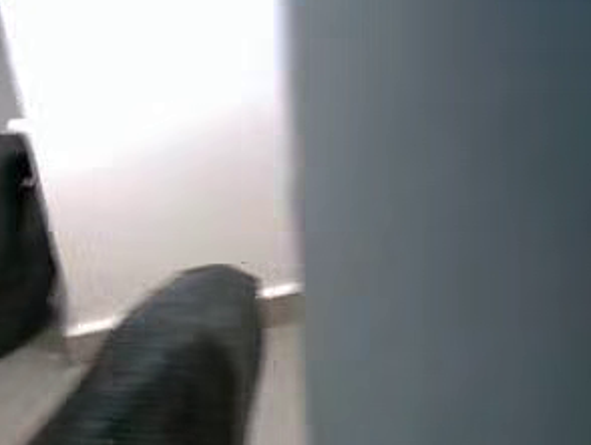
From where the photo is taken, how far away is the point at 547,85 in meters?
0.052

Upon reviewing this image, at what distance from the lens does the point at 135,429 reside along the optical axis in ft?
0.223

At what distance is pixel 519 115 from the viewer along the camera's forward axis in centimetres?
5.4

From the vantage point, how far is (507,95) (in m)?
0.054

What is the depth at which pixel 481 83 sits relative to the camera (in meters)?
0.055

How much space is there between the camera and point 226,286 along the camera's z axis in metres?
0.091
